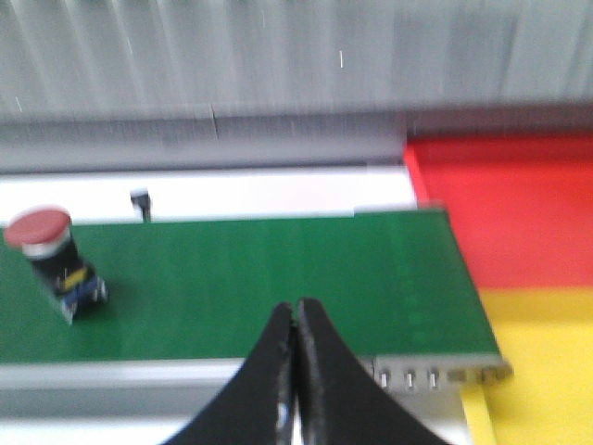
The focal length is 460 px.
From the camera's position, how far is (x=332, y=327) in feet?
0.326

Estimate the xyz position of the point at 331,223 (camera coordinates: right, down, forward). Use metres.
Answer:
(0.032, 0.010, 0.376)

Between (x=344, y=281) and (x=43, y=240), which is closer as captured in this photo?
(x=43, y=240)

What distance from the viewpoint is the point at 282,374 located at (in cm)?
8.2

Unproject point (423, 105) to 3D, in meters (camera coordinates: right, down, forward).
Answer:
(0.143, -0.116, 0.501)

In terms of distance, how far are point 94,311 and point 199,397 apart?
0.310 feet

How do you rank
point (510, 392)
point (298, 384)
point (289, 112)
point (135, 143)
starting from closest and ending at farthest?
1. point (298, 384)
2. point (510, 392)
3. point (289, 112)
4. point (135, 143)

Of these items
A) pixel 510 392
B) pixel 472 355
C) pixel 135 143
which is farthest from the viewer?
pixel 135 143

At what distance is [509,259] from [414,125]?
0.585ft

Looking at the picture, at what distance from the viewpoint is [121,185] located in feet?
1.904

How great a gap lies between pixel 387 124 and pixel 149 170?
0.299 m

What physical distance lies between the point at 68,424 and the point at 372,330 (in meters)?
0.224

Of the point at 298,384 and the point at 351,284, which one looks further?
the point at 351,284

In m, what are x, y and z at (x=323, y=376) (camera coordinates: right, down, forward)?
(0.005, 0.029, 0.080)

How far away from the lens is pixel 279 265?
342 millimetres

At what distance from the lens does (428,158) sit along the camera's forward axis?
54.8 centimetres

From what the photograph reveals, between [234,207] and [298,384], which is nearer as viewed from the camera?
[298,384]

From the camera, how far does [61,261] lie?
0.958 ft

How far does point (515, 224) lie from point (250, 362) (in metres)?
0.445

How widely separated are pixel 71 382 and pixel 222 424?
26.6cm

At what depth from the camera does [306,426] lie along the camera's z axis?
84 millimetres

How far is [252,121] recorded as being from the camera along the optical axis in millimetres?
525

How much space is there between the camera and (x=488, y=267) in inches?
16.37
